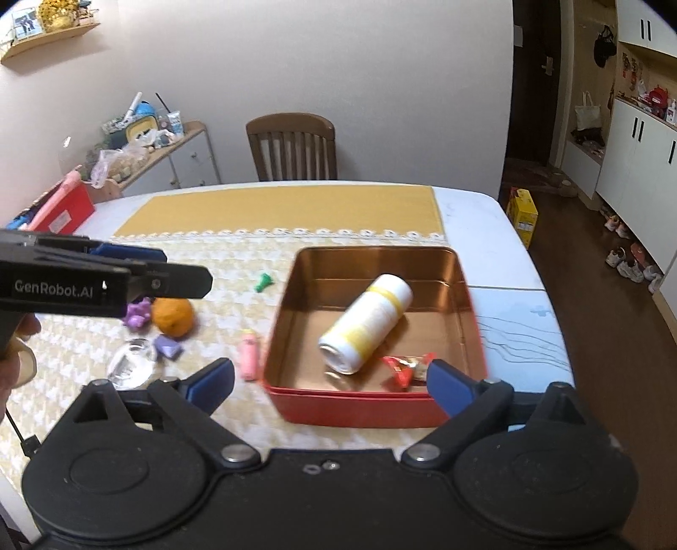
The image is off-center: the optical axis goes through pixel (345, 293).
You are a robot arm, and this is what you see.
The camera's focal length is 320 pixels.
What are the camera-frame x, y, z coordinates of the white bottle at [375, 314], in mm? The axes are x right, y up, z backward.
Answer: 40, -24, -295
